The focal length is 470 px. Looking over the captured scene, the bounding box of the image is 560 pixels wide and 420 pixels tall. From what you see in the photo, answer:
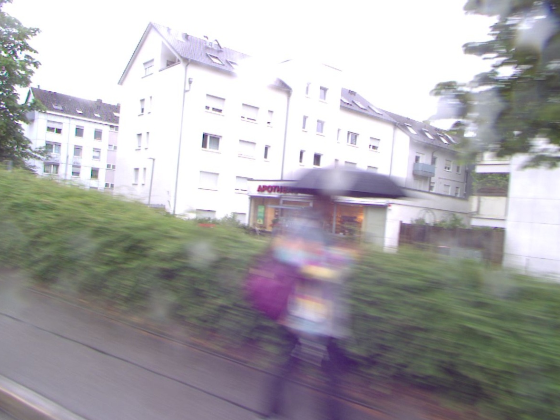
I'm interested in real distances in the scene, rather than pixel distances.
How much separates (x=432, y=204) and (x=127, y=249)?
2517 centimetres

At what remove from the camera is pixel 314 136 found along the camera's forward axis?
41.4m

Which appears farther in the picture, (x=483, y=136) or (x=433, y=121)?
(x=483, y=136)

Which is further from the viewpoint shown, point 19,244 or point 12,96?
point 12,96

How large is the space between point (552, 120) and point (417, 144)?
47.5m

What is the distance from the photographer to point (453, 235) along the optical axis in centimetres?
2385

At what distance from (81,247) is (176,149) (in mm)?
29906

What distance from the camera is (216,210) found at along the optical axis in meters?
37.3

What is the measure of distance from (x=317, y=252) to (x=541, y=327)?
190cm

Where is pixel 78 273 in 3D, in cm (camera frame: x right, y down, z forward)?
(-244, 74, 570)

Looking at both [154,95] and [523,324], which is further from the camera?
[154,95]

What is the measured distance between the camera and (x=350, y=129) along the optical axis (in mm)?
46170

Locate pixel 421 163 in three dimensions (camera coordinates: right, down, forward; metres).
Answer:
(14.86, -4.71, 49.14)

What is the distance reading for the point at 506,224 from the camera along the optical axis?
23392mm

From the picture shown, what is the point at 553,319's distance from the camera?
3435 millimetres

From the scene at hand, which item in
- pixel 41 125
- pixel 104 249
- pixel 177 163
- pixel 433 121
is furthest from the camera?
pixel 41 125

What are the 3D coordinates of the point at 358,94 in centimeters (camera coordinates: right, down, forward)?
(44, -62, 264)

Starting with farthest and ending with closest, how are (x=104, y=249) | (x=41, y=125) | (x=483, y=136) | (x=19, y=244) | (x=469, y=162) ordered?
(x=41, y=125), (x=469, y=162), (x=483, y=136), (x=19, y=244), (x=104, y=249)

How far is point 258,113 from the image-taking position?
39.4 metres

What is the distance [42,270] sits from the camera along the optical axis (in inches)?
233

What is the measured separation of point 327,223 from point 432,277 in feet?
4.70

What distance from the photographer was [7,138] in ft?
76.5

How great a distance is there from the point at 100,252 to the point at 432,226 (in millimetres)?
21993
